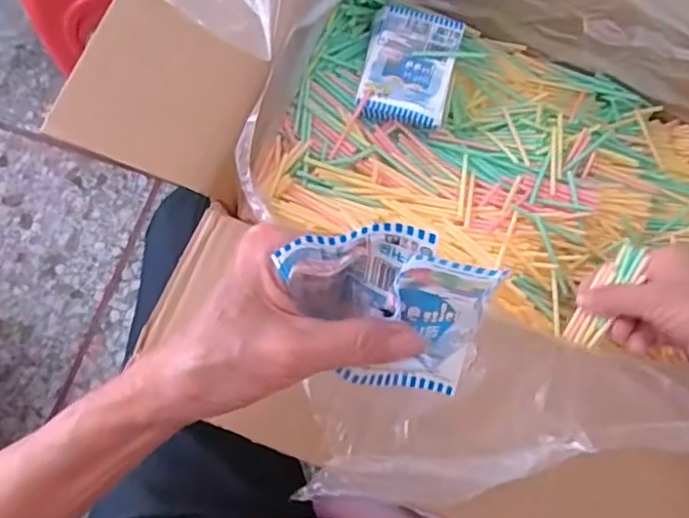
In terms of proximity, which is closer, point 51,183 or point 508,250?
point 508,250

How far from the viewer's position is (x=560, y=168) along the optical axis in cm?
50.8

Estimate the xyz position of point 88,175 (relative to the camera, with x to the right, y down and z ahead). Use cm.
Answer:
(-47.9, -15.6, 114.6)

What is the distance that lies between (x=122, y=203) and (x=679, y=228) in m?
0.93

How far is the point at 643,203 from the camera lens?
52.7 centimetres

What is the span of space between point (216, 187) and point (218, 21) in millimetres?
122

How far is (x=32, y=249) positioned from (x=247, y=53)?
0.86 meters

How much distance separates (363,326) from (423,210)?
23.6cm

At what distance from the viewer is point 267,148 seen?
0.47 meters

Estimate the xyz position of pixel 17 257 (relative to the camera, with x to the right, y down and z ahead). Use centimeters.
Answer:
(-58.9, -0.2, 110.2)

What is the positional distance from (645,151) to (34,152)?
3.464 ft

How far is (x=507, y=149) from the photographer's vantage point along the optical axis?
1.696ft

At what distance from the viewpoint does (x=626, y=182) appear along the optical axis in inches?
21.03

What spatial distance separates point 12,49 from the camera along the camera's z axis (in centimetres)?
123.2

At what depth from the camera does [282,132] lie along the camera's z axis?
0.47 meters

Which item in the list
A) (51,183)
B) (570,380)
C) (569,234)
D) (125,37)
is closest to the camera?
(570,380)

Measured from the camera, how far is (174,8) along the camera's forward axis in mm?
428

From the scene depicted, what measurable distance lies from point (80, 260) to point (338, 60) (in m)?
0.78

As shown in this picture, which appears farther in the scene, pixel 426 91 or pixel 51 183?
pixel 51 183

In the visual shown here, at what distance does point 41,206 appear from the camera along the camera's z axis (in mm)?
1135

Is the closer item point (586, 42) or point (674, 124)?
point (586, 42)

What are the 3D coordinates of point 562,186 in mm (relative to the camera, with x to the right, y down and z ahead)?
(179, -60, 504)

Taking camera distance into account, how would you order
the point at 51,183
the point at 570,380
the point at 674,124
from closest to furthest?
the point at 570,380 → the point at 674,124 → the point at 51,183
